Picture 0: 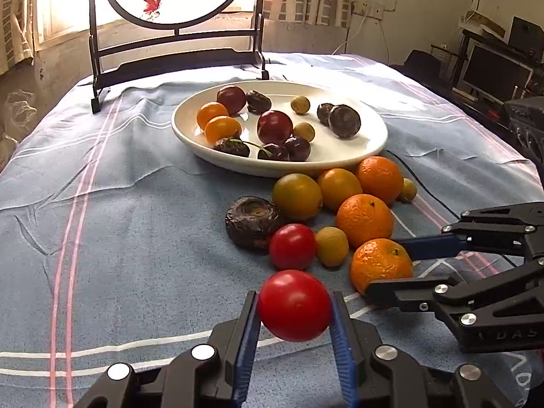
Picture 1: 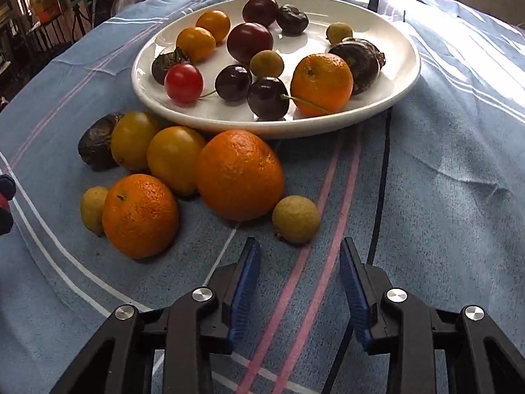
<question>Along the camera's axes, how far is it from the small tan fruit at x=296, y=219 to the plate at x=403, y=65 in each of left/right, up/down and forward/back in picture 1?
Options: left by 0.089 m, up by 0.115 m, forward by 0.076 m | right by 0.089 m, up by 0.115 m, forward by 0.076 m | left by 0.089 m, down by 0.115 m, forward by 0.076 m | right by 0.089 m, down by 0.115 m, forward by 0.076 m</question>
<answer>right by 0.089 m, up by 0.115 m, forward by 0.076 m</answer>
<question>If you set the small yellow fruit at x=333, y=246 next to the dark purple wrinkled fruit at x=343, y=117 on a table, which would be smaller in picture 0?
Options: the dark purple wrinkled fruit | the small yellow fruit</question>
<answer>the small yellow fruit</answer>
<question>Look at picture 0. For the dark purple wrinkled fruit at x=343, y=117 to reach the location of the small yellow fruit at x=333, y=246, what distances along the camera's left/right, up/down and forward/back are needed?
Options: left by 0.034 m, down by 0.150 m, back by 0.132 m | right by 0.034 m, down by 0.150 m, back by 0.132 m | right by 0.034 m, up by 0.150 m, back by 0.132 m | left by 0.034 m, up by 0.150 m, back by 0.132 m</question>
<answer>left by 0.034 m, down by 0.150 m, back by 0.132 m</answer>
